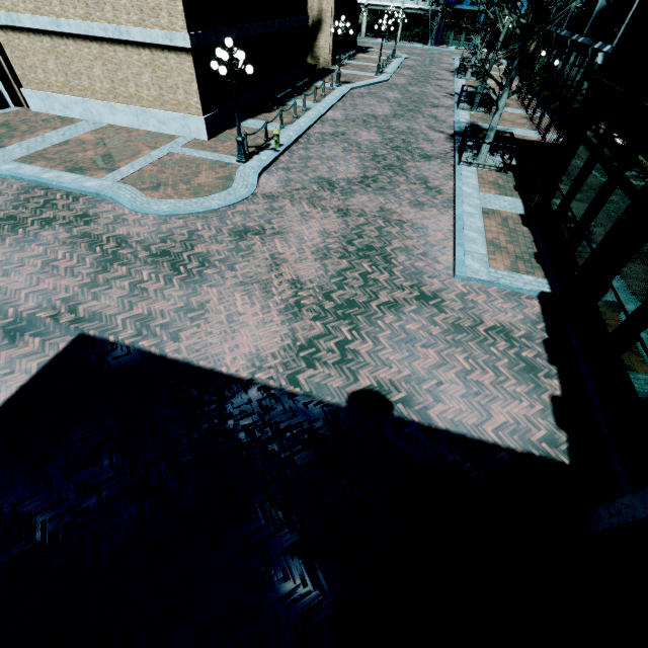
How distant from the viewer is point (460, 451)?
538 centimetres

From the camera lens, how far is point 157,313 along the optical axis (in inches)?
280

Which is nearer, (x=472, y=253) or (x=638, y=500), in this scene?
(x=638, y=500)

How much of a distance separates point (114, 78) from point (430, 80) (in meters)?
25.1

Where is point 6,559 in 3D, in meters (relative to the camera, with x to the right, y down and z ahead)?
(-3.98, 2.95, 4.07)

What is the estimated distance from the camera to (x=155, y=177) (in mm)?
11422

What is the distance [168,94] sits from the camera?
13.5 m

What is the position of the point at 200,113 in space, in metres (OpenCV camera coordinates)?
(-5.19, -8.87, 13.68)

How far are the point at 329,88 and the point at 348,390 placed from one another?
78.7 feet

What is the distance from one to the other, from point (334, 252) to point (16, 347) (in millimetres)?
7302

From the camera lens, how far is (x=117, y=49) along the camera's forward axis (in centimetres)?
1283

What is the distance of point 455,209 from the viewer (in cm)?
1116

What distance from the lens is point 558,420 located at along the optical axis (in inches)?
232

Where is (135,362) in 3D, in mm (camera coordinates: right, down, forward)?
(-3611, 745, 6195)

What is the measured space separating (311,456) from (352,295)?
404cm

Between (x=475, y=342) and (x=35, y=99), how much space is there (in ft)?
71.0

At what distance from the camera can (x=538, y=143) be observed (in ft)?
55.5

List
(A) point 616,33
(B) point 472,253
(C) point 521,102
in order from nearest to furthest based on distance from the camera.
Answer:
1. (B) point 472,253
2. (A) point 616,33
3. (C) point 521,102

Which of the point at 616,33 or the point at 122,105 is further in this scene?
the point at 616,33

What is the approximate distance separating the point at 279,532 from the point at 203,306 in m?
4.87

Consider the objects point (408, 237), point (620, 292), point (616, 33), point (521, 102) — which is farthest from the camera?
point (521, 102)

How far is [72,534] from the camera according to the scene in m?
4.29

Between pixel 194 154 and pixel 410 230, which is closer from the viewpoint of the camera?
pixel 410 230
